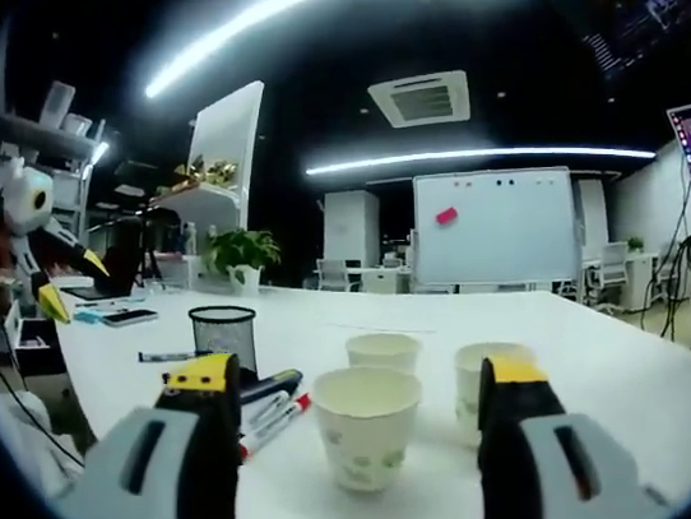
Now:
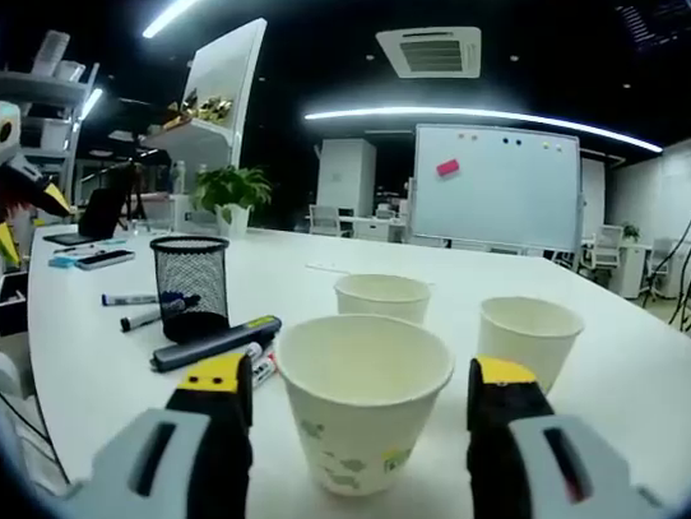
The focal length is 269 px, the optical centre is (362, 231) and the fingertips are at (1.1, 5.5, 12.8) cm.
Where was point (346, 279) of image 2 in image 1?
[354, 339]
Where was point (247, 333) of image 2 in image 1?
[275, 384]
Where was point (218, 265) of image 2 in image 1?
[247, 332]
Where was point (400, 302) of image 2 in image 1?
[403, 354]
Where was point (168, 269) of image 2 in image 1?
[206, 336]
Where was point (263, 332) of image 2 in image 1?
[288, 382]
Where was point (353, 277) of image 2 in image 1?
[361, 336]
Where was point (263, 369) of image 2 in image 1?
[292, 410]
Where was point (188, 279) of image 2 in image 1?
[223, 344]
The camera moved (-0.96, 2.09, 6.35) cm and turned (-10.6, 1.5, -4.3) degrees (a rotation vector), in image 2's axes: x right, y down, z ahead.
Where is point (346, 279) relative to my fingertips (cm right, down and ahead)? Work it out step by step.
In image 1: (354, 339)
Lens distortion: small
Without the rotation = (354, 339) rotated by (10.6, -1.5, 4.3) degrees = (342, 284)
Disparity in y = 284 - 279 = 5 px, too small to triangulate
Estimated depth ≈ 21.7 cm
Right of the camera = (x - centre x) · depth / focal length = (346 - 362) · 21.7 / 269 = -1.3 cm
Down from the camera = (y - centre y) · depth / focal length = (279 - 231) · 21.7 / 269 = 3.9 cm
Offset = (right, down, depth) - fingertips = (-1.3, 3.9, 21.7) - (1.1, 5.5, 12.8) = (-2.4, -1.6, 8.9) cm
If I closed now, would that point be between the fingertips? no
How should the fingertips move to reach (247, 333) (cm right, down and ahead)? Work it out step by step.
In image 1: (275, 384)
Lens distortion: too large to triangulate
Estimated depth ≈ 23.5 cm
Right of the camera ≈ -11.3 cm
Down from the camera ≈ 10.1 cm
Offset = (right, down, depth) - fingertips = (-11.3, 10.1, 23.5) - (1.1, 5.5, 12.8) = (-12.4, 4.6, 10.7) cm
If I closed now, would that point be between the fingertips? no
